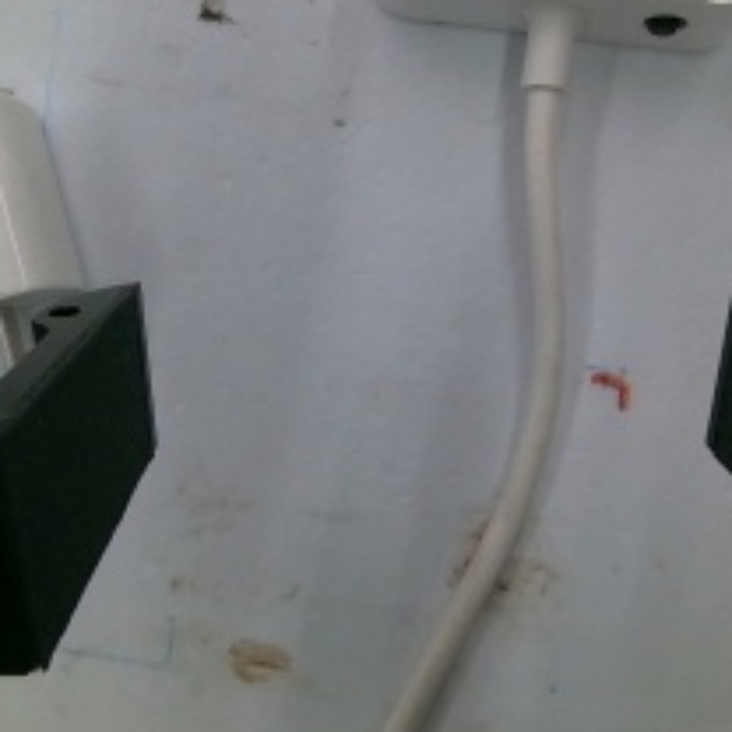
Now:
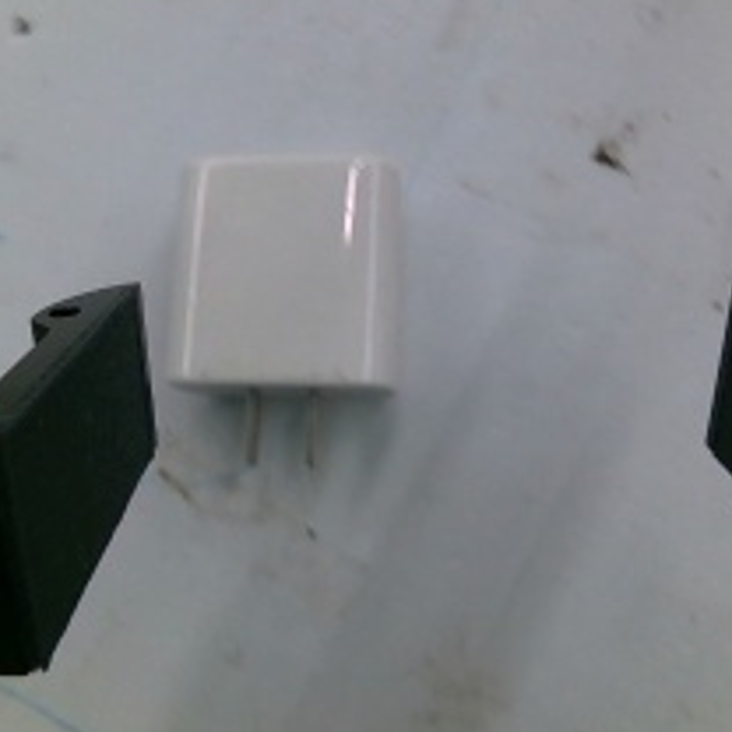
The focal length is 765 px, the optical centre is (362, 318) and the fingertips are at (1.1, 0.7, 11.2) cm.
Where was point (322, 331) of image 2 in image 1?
out of view
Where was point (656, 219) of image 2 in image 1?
[269, 59]
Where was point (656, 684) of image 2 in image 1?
[360, 452]
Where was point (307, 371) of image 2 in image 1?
out of view
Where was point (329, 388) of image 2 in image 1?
[5, 302]
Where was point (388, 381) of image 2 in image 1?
[50, 282]
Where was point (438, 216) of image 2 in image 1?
[80, 115]
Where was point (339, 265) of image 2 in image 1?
out of view
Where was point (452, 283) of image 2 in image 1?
[110, 173]
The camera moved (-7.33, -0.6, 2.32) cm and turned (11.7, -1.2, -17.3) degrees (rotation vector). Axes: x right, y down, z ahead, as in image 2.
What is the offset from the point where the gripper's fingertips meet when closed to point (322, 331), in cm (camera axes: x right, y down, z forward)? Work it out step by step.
In image 1: out of view, so can't triangulate
Estimated depth ≈ 15.5 cm
Right of the camera = (x − centre x) × depth ÷ focal length = (322 − 362) × 15.5 ÷ 765 = -0.8 cm
Down from the camera = (y − centre y) × depth ÷ focal length = (331 − 318) × 15.5 ÷ 765 = 0.3 cm
Offset = (right, down, depth) − fingertips = (-0.8, 0.3, 15.5) − (1.1, 0.7, 11.2) = (-1.9, -0.4, 4.3) cm
Would the fingertips close on that exact spot? no
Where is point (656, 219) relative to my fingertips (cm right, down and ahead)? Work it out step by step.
In image 1: (269, 59)
Lens distortion: small
Corrected for the turn = (269, 59) rotated by (-11.7, 1.2, 17.3) degrees = (344, 210)
Disparity in x = 344 − 656 = -312 px
Pixels from centre = 344 − 362 = -18 px
Depth = (focal length × move right − pixels from centre × move ahead) ÷ disparity = (765 × (-7.33) − (-18) × 2.32) ÷ (-312) = (-5607.45 − (-41.76)) ÷ (-312) = -5565.69 ÷ (-312) = 17.8 cm
Right of the camera = (x − centre x) × depth ÷ focal length = (656 − 362) × 17.8 ÷ 765 = 6.8 cm
Down from the camera = (y − centre y) × depth ÷ focal length = (219 − 318) × 17.8 ÷ 765 = -2.3 cm
Offset = (right, down, depth) − fingertips = (6.8, -2.3, 17.8) − (1.1, 0.7, 11.2) = (5.7, -3.0, 6.6) cm
Would the fingertips close on that exact spot? no
